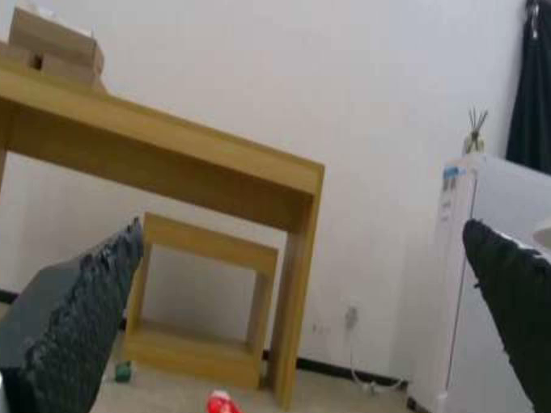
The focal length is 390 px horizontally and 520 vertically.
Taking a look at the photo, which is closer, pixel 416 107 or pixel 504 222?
pixel 504 222

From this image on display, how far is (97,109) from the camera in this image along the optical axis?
1.423 meters

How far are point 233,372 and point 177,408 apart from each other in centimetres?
38.5

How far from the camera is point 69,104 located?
4.604 ft

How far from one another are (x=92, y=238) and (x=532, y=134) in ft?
8.759

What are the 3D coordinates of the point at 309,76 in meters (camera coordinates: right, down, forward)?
(0.188, -0.544, 2.217)

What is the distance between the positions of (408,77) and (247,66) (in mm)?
969

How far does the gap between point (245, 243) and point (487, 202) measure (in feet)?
3.670

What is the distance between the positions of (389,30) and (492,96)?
76.0 cm

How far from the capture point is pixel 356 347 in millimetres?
2224

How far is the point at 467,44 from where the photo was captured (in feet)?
8.057

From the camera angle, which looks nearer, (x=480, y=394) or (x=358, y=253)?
(x=480, y=394)

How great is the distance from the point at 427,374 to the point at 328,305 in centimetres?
58.9

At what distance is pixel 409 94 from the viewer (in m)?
2.354

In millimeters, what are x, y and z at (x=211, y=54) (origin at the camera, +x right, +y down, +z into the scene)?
(-343, -603, 2100)

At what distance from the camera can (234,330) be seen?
2.066 meters

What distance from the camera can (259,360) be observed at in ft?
5.373

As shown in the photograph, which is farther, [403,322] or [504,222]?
[403,322]

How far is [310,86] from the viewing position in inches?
87.22

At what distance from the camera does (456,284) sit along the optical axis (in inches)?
69.80

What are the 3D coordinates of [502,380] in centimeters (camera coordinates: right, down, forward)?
(106.2, 61.1, 177.4)
